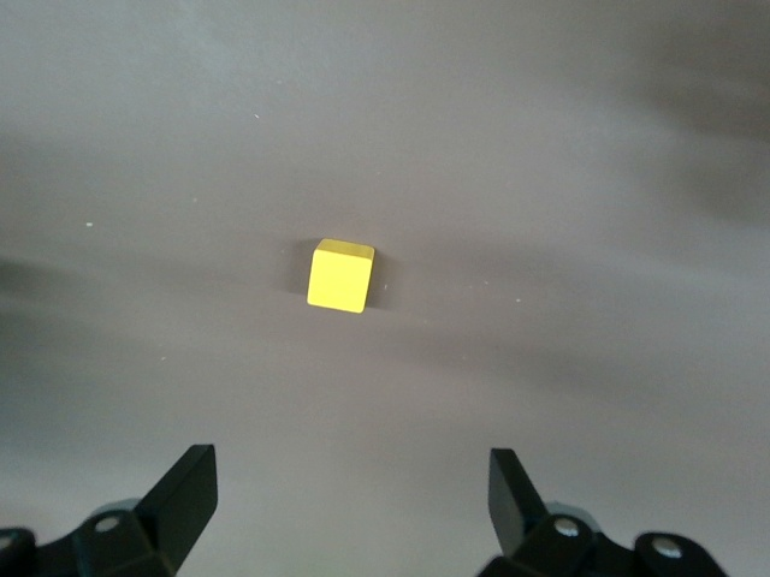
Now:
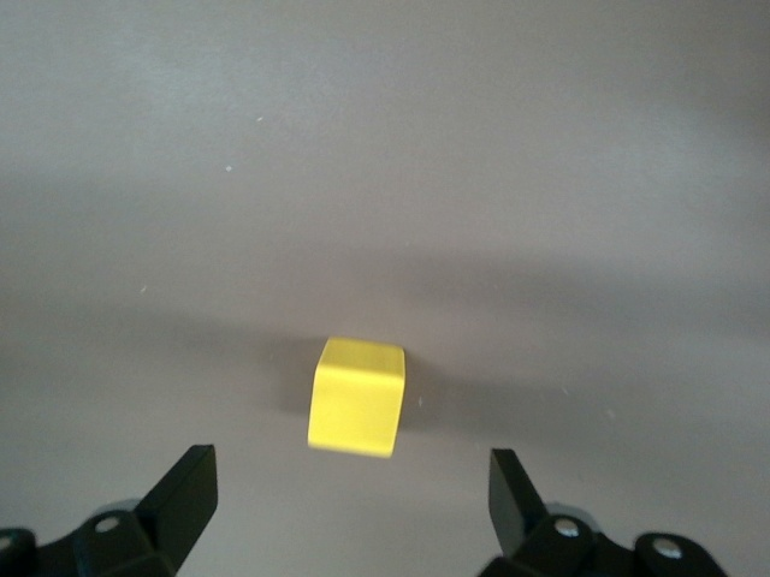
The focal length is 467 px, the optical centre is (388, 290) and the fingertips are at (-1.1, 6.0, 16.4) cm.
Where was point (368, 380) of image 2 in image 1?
[349, 258]
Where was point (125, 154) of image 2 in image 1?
[185, 103]
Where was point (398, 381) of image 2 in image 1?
[368, 261]
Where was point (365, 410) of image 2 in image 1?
[345, 280]
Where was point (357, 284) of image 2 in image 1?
[343, 201]
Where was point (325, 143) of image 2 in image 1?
[324, 101]
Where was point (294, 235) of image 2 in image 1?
[300, 165]
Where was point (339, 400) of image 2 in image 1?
[329, 273]
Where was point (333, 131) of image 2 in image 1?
[330, 93]
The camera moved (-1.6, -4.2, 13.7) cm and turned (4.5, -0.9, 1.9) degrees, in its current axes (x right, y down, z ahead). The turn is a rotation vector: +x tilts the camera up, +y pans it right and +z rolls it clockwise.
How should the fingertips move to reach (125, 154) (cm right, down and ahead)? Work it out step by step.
Match in image 1: (185, 103)
Lens distortion: small
With the camera's turn undone = (185, 103) rotated by (-4.5, 0.9, -1.9) degrees = (194, 152)
Parallax in x = 194 - 125 = 69 px
Pixels from centre = 194 - 388 = -194 px
Depth = (focal length × move right - pixels from centre × move ahead) / parallax = (467 × (-1.6) - (-194) × 13.7) / 69 = (-747.2 - (-2657.8)) / 69 = 1910.6 / 69 = 27.7 cm
Right of the camera ≈ -15.7 cm
Down from the camera ≈ -8.2 cm
From the fingertips = (right, down, depth) - fingertips = (-15.7, -8.2, 27.7) - (-1.1, 6.0, 16.4) = (-14.6, -14.2, 11.3) cm
Would the fingertips close on that exact spot? no
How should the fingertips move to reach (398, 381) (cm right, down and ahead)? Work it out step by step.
Match in image 1: (368, 261)
Lens distortion: small
With the camera's turn undone = (368, 261) rotated by (-4.5, 0.9, -1.9) degrees = (375, 298)
Parallax in y = 298 - 381 = -83 px
Pixels from centre = 298 - 290 = 8 px
Depth = (focal length × move down - pixels from centre × move ahead) / parallax = (467 × (-4.2) - 8 × 13.7) / (-83) = (-1961.4 - 109.6) / (-83) = -2071 / (-83) = 25.0 cm
Right of the camera = (x - centre x) × depth / focal length = (398 - 388) × 25.0 / 467 = 0.5 cm
Down from the camera = (y - centre y) × depth / focal length = (381 - 290) × 25.0 / 467 = 4.9 cm
From the fingertips = (right, down, depth) - fingertips = (0.5, 4.9, 25.0) - (-1.1, 6.0, 16.4) = (1.6, -1.1, 8.6) cm
Would the fingertips close on that exact spot? no
